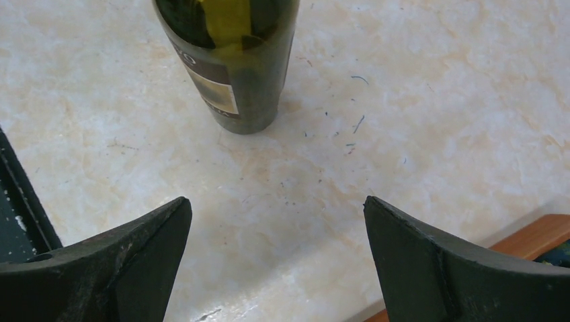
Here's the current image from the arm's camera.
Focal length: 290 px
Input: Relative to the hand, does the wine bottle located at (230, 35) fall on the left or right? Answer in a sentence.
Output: Compared with the jaws, the wine bottle located at (230, 35) is off to the left.
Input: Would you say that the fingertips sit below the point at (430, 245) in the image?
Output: No.
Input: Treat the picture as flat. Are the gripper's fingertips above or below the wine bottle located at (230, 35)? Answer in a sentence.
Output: In the picture, the gripper's fingertips are below the wine bottle located at (230, 35).
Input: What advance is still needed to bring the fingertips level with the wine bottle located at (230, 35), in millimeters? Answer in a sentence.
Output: Along where the gripper points, the separation between its tips and the wine bottle located at (230, 35) is 51 millimeters.
